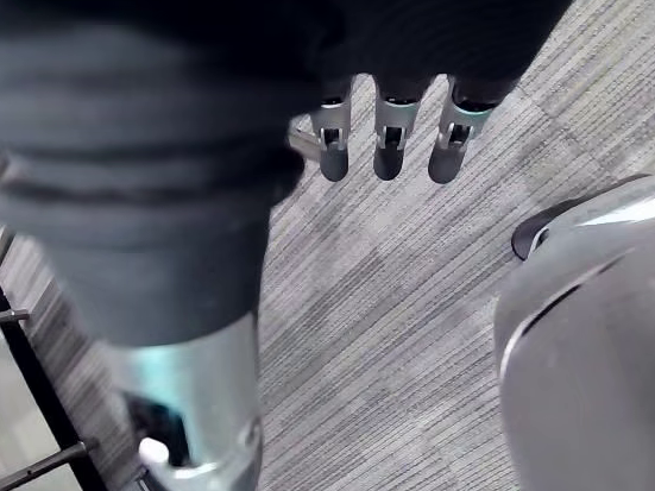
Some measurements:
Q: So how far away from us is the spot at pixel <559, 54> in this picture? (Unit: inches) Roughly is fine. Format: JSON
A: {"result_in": 19}
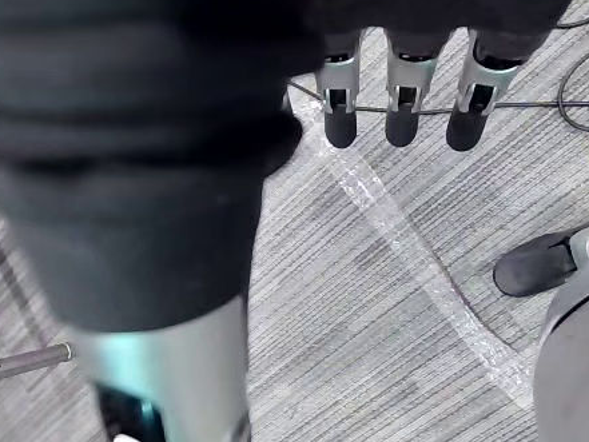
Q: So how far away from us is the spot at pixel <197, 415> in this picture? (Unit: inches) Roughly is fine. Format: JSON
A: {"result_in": 3}
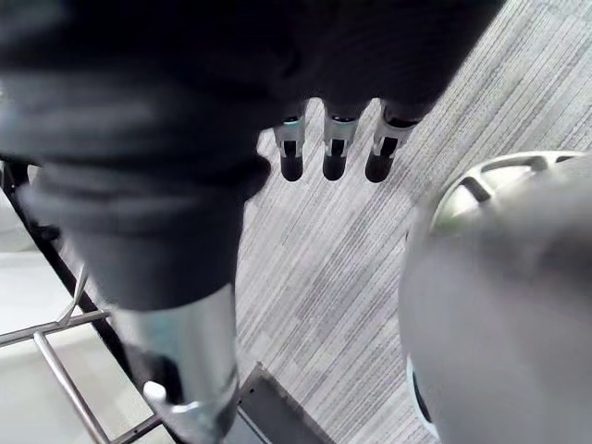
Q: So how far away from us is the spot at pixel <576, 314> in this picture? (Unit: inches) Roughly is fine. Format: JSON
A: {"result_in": 5}
